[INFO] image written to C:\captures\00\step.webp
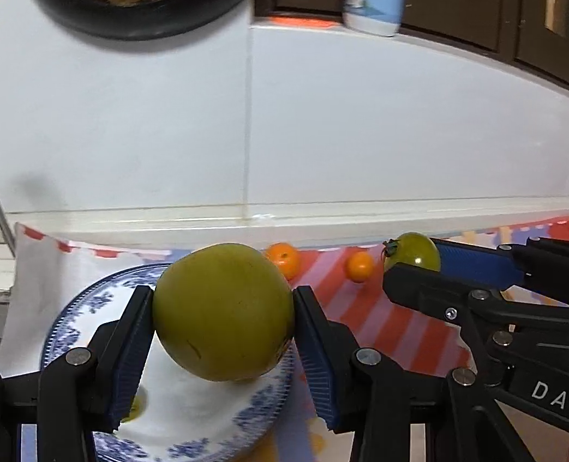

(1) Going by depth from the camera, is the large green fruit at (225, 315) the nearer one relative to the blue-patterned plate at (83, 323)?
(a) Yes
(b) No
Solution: (a)
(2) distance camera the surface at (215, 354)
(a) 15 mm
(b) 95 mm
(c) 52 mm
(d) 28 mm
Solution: (b)
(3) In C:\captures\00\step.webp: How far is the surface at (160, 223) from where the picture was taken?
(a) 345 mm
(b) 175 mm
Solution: (a)
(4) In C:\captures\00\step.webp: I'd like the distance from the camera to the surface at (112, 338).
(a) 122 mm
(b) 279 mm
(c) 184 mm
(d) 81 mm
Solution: (d)
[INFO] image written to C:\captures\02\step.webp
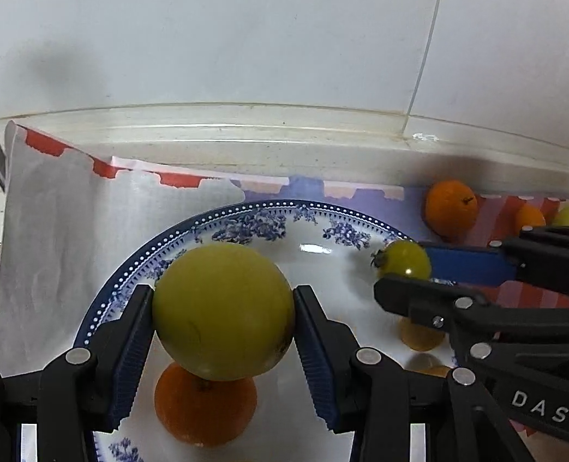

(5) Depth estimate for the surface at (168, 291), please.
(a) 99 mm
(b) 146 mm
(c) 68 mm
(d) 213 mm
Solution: (a)
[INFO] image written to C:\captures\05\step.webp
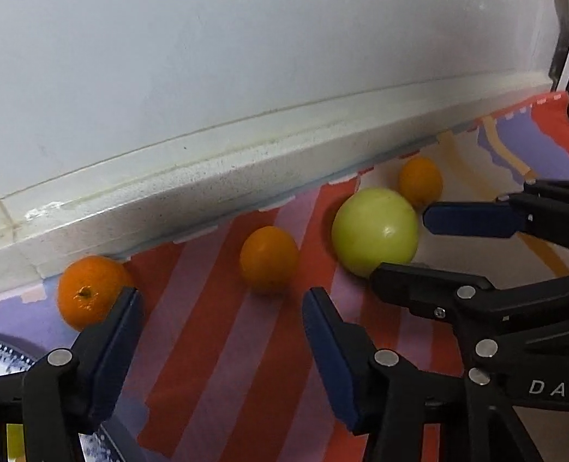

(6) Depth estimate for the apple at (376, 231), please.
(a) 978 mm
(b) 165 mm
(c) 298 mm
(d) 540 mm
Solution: (b)
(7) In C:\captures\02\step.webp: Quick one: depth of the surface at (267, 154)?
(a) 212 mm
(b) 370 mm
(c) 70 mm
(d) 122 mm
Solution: (a)
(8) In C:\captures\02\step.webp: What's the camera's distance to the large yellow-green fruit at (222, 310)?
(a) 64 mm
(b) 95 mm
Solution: (b)
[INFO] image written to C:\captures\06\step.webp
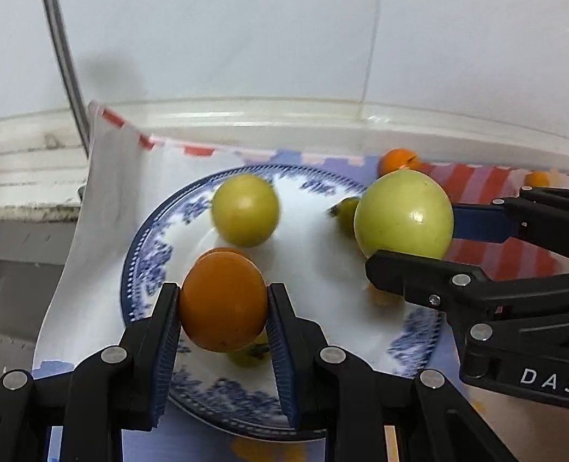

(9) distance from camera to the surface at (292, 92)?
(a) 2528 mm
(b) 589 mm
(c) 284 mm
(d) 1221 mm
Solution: (c)
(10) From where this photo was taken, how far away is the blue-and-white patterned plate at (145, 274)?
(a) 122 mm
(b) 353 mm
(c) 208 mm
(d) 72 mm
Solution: (c)
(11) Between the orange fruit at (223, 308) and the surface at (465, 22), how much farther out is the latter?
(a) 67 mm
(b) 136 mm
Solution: (b)
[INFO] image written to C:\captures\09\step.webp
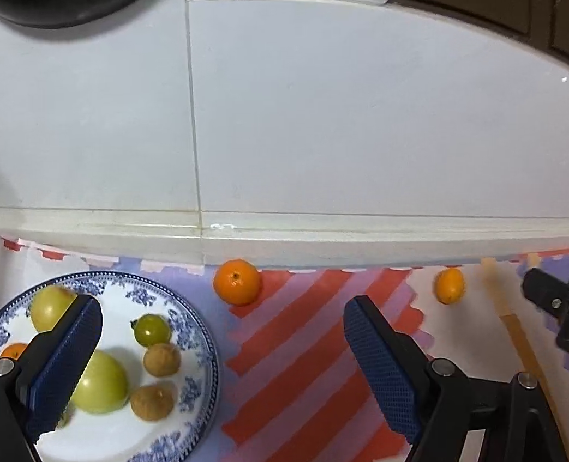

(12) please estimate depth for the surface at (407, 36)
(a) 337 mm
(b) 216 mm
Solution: (b)
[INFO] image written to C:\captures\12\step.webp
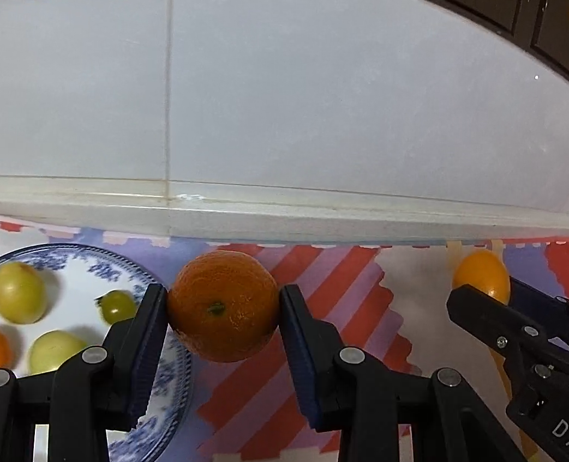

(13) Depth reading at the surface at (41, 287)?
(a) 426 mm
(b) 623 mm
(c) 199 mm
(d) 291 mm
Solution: (c)
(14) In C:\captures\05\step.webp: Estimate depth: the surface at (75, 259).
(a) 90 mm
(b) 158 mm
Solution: (b)
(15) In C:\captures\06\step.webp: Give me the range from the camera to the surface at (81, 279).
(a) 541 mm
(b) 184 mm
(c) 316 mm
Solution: (b)
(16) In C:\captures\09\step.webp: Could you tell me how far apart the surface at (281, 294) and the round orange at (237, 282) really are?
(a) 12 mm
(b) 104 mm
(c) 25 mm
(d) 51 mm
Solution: (d)
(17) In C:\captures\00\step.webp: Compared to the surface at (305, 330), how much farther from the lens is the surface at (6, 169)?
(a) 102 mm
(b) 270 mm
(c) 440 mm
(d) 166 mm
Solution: (d)
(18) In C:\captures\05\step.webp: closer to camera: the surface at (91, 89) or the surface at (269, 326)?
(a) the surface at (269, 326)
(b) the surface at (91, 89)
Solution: (b)
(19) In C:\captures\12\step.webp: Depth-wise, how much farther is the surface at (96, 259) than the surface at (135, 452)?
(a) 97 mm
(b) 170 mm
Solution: (a)
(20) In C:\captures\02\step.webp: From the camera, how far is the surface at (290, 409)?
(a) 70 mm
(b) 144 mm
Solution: (b)
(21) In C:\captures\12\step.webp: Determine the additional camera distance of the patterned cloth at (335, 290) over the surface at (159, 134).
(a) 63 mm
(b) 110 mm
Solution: (a)
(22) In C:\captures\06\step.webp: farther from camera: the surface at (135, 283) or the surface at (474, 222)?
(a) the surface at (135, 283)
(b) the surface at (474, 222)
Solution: (a)
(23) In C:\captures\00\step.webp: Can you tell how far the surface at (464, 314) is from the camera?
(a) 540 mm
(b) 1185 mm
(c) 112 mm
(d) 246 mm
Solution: (c)
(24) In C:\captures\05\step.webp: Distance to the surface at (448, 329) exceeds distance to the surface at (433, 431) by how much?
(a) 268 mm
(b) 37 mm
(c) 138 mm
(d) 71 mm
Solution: (b)
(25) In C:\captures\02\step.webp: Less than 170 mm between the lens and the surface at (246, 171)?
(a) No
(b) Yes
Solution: (a)
